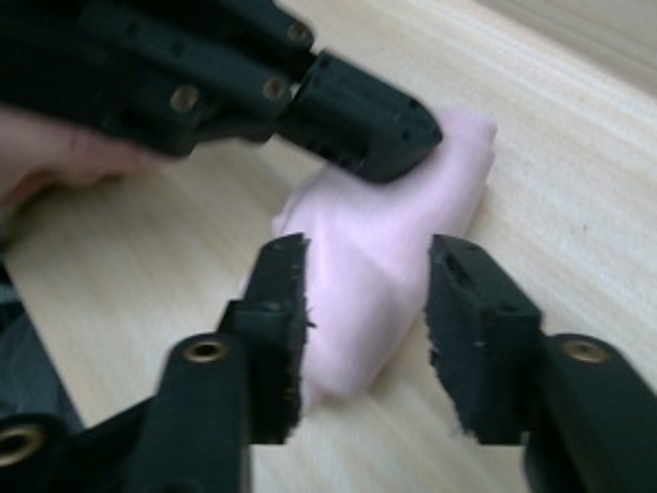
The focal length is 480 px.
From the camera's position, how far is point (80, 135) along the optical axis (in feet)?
0.402

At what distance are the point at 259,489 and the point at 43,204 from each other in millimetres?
155

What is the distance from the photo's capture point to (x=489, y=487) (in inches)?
5.02

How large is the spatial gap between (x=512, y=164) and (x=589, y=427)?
12.1 centimetres

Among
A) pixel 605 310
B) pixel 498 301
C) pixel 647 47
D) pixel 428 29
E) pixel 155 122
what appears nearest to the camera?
pixel 498 301

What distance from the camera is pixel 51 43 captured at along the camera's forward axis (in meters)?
0.095

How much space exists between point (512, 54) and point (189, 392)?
0.551 ft

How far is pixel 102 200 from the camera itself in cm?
20.2

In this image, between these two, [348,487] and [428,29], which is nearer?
[348,487]

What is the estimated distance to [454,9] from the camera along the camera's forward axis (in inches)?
7.48

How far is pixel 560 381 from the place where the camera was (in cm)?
6.1

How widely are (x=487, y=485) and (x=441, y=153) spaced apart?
0.091m

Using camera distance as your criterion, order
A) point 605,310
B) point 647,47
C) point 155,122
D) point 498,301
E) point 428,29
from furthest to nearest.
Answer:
point 428,29, point 647,47, point 605,310, point 155,122, point 498,301

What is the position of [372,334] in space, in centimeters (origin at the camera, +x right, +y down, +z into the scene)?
(1.2, 2.3, 12.7)

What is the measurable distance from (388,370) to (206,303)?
68 millimetres

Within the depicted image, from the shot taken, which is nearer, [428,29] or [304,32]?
[304,32]

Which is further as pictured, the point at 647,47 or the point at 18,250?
the point at 18,250

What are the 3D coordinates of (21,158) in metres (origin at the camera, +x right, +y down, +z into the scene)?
(-0.084, -0.024, 0.130)

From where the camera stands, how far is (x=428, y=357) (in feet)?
0.472

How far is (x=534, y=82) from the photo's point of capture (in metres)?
0.169

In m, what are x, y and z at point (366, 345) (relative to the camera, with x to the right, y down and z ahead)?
(0.010, 0.026, 0.126)

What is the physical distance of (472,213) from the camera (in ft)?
0.464

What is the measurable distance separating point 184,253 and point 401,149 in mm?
96
